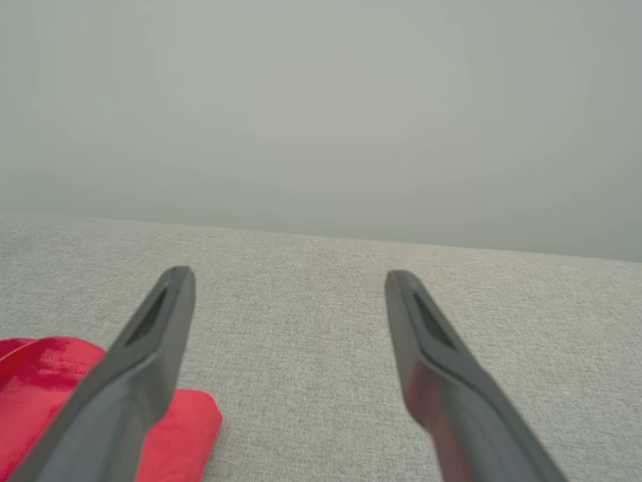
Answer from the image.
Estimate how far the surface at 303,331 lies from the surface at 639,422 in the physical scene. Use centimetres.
About 20 centimetres.
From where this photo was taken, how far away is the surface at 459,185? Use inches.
I'd estimate 27 inches.
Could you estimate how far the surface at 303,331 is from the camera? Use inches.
Estimated at 13 inches.
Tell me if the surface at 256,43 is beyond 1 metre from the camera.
No
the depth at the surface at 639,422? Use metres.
That's 0.29 metres.
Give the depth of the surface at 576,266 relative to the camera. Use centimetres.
Maybe 48 centimetres.
